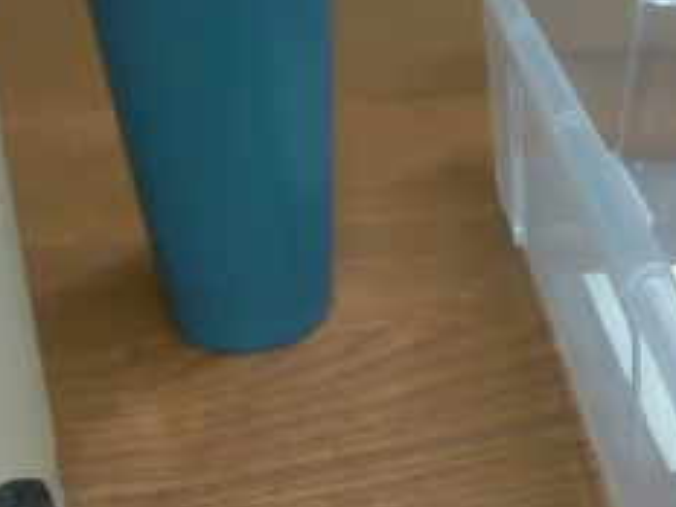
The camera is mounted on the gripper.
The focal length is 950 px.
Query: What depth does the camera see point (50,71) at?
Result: Close to 61.5 cm.
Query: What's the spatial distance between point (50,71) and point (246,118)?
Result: That's roughly 31.8 cm.
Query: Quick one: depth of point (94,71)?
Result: Around 61.3 cm.
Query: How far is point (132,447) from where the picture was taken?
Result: About 36.0 cm.
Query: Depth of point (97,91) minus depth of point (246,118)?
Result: Point (97,91) is 28.4 cm farther back.
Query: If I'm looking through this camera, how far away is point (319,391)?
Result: Somewhere near 37.4 cm.
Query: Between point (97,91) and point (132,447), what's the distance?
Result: Straight line: 31.9 cm.
